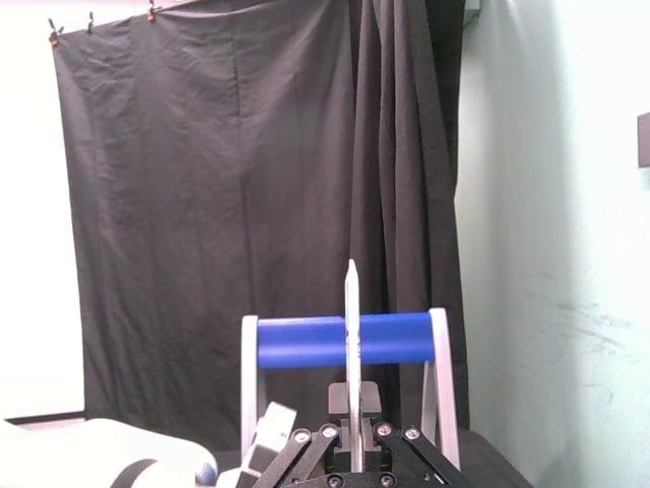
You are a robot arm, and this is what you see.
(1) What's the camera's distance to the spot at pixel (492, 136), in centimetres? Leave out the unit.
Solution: 115.6
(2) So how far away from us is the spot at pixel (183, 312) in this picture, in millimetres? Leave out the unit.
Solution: 1375
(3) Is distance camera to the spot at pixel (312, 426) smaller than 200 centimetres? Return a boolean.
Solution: True
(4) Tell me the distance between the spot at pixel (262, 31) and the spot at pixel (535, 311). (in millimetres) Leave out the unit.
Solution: 1163
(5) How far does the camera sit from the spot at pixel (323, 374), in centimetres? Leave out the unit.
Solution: 118.3
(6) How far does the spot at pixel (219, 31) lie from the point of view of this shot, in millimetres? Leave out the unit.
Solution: 1304
